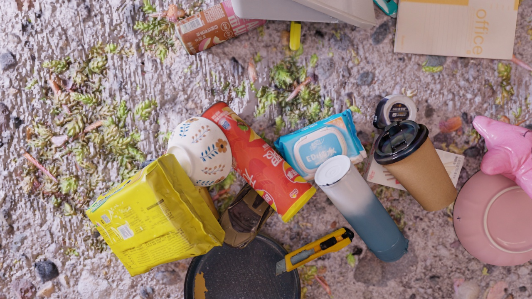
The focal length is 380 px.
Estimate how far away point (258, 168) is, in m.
0.579
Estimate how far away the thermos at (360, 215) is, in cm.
62.9
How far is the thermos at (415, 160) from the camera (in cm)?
61.5
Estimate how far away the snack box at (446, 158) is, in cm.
67.0
